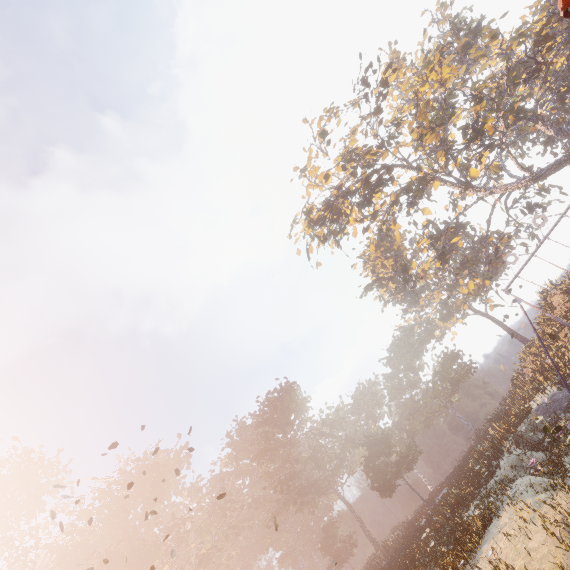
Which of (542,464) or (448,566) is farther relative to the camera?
(542,464)

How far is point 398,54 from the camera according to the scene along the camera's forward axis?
42446 mm

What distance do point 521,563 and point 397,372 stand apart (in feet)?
156

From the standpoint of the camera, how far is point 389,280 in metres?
55.8

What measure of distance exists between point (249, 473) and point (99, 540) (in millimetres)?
27922

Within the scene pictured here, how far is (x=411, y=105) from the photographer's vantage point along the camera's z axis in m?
31.4

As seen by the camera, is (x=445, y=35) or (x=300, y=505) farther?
(x=300, y=505)

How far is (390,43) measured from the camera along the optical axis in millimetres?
42108

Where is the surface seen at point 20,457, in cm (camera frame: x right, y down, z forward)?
(-3599, 2361, 4520)

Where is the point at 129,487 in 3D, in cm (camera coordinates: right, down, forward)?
(-483, 635, 1019)

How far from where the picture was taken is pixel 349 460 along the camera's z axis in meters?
50.6

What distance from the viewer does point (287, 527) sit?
205 ft

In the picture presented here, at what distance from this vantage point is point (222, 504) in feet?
167

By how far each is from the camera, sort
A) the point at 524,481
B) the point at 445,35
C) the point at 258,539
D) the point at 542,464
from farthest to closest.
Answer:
the point at 258,539 → the point at 445,35 → the point at 542,464 → the point at 524,481

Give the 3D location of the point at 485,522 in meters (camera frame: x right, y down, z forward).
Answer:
(7.35, 8.64, 11.23)

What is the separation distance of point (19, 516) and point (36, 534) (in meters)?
5.52

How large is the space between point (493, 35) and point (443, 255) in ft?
58.3

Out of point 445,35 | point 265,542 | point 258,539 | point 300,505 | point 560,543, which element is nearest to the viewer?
point 560,543

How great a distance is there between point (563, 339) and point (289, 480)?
36045 mm

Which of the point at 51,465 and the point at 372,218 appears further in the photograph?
the point at 51,465

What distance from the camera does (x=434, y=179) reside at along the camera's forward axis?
29023 millimetres

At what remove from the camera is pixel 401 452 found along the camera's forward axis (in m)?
33.7

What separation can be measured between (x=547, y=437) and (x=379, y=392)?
4373 centimetres
